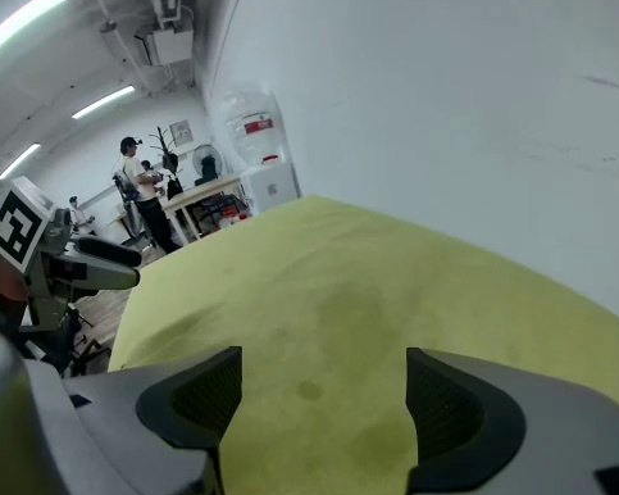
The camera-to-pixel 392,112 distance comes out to 45.0 cm.
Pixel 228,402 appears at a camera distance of 6.8 cm.
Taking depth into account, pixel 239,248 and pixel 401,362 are 37.7 cm apart.
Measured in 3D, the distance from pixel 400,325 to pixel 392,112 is 55.3 cm.
